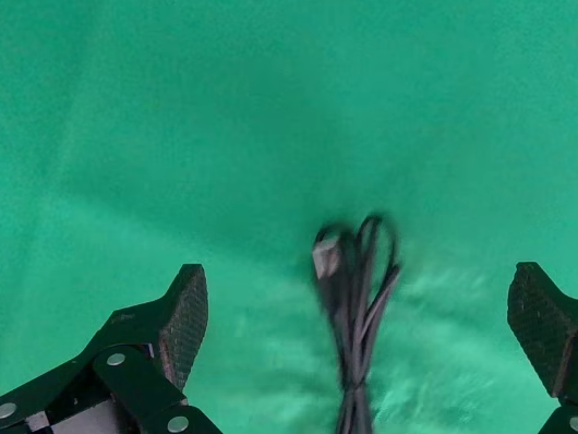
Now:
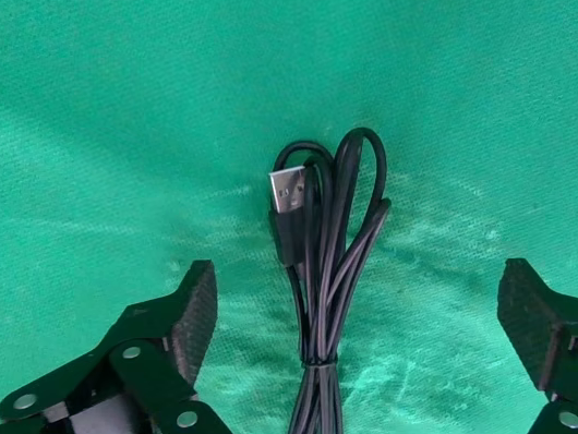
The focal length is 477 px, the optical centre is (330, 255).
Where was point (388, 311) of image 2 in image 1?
[403, 345]
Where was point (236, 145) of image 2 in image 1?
[285, 230]
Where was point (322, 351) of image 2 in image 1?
[357, 377]
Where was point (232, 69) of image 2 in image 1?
[282, 178]
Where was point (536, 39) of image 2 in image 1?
[495, 143]
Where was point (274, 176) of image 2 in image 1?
[314, 249]
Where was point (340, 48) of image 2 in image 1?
[357, 159]
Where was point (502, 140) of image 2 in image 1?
[477, 213]
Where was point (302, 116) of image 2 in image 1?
[332, 206]
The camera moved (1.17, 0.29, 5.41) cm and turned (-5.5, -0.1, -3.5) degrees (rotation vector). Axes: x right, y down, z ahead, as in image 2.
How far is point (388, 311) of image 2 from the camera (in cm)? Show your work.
Same point in image 1: (403, 345)
Lens distortion: small
Corrected for the turn = (403, 345) rotated by (5.5, 0.1, 3.5) degrees = (399, 303)
Disparity in x = 399 − 388 = 11 px
Pixels from centre = 399 − 330 = 69 px
Depth = (focal length × move right − pixels from centre × move ahead) / disparity = (477 × 1.17 − 69 × 5.41) / 11 = (558.09 − 373.29) / 11 = 184.8 / 11 = 16.8 cm
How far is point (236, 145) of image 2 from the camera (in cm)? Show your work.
Same point in image 1: (285, 230)
Lens distortion: small
Corrected for the turn = (285, 230) rotated by (5.5, 0.1, 3.5) degrees = (288, 181)
Disparity in x = 288 − 236 = 52 px
Pixels from centre = 288 − 330 = -42 px
Depth = (focal length × move right − pixels from centre × move ahead) / disparity = (477 × 1.17 − (-42) × 5.41) / 52 = (558.09 − (-227.22)) / 52 = 785.31 / 52 = 15.1 cm
